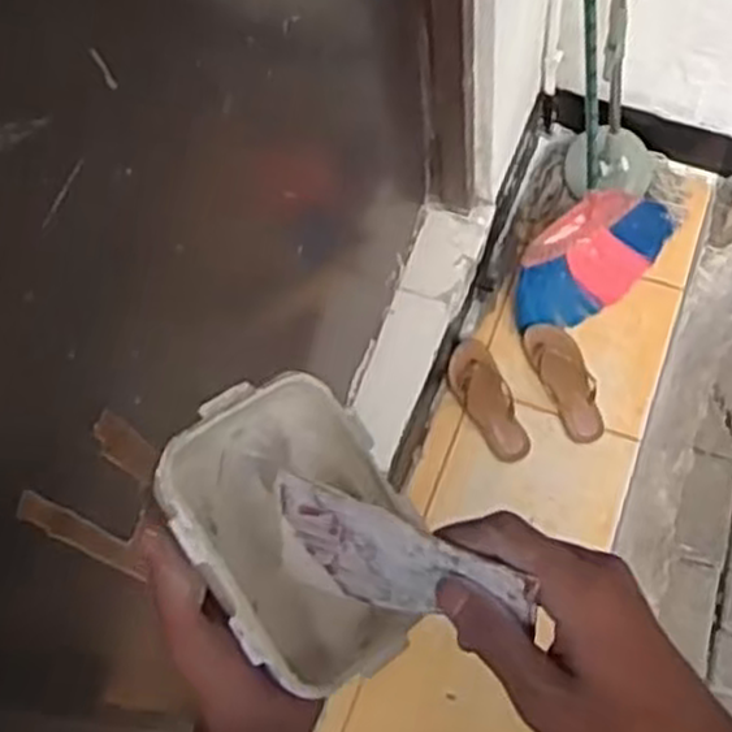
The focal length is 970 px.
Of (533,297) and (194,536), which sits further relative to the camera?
(533,297)

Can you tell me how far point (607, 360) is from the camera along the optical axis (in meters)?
1.672

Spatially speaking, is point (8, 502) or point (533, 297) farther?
point (533, 297)

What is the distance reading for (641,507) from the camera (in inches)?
73.02

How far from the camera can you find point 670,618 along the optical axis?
69.95 inches

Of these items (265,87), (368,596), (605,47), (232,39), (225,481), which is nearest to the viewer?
(368,596)

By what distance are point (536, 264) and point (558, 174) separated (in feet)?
0.745

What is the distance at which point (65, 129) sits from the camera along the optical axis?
1.998 feet

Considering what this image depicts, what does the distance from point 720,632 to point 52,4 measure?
159.9 centimetres

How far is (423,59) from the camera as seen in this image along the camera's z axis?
129.4 cm

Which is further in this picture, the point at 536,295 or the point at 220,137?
the point at 536,295

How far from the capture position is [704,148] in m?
1.745

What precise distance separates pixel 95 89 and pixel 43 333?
0.165 metres

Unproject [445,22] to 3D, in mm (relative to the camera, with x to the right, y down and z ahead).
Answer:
(103, -448, 1234)

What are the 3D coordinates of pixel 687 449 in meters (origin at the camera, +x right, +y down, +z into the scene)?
(0.631, 0.164, 1.873)

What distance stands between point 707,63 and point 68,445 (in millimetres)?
1245

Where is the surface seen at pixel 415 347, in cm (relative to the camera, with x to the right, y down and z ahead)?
(8.0, -3.0, 154.1)

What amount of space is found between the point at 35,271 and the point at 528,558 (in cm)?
39.1

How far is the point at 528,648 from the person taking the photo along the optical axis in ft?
1.272

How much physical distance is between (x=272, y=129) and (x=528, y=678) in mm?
665

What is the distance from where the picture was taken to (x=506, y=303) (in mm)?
1738

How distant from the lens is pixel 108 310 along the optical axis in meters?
0.728

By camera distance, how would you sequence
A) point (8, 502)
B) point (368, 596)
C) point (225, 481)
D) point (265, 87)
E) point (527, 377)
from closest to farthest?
point (368, 596) → point (225, 481) → point (8, 502) → point (265, 87) → point (527, 377)
